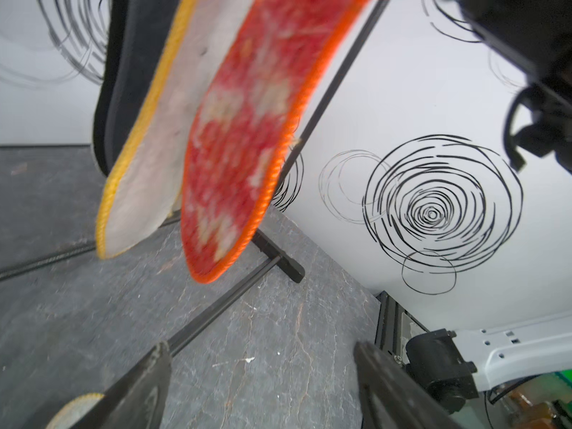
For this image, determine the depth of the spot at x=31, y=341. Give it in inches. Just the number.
8.9
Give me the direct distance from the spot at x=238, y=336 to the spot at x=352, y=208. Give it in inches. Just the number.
18.5
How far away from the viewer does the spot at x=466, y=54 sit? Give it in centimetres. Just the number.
54.3
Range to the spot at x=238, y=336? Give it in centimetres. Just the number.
36.7
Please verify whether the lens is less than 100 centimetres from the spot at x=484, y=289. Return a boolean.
true
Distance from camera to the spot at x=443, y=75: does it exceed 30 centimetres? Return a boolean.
true
